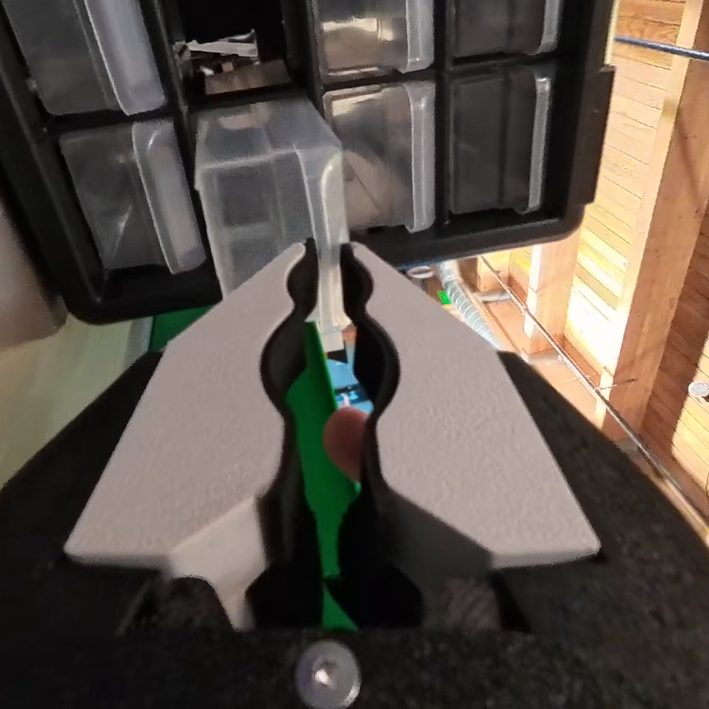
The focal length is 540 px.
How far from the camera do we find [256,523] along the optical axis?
71 mm

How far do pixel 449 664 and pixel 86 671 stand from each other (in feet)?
0.110

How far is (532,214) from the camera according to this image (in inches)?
8.53

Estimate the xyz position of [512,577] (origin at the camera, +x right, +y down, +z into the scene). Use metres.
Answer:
(0.018, 0.025, 0.065)

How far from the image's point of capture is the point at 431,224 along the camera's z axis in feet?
0.704

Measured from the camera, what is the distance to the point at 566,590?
64 mm

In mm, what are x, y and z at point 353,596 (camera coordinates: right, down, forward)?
(-1, 80, 191)

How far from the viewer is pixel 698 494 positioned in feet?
13.799

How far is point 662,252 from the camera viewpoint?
3621 mm

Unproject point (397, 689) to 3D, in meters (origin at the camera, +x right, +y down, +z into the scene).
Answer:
(0.004, 0.030, 0.052)

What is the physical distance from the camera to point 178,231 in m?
0.189

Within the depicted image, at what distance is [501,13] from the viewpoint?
173 mm

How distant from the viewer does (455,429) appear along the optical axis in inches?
3.23
